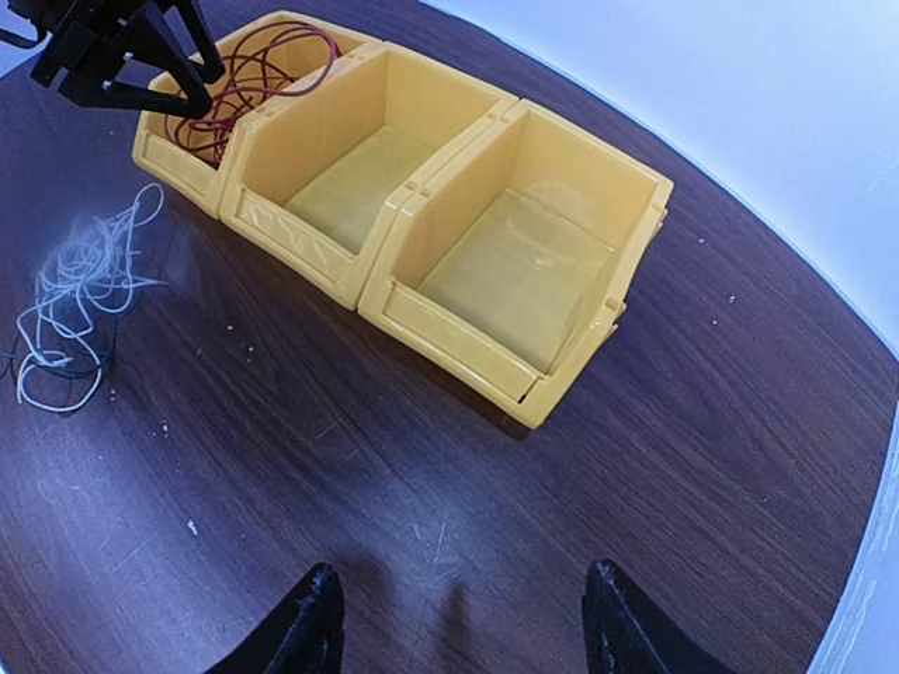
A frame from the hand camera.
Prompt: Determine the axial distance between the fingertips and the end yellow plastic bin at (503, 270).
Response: About 25.0cm

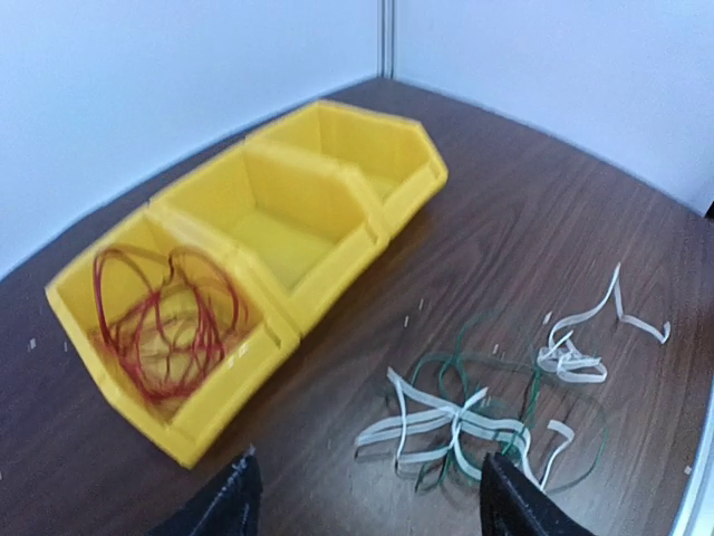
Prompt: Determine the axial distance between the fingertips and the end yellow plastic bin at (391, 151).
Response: About 36.0cm

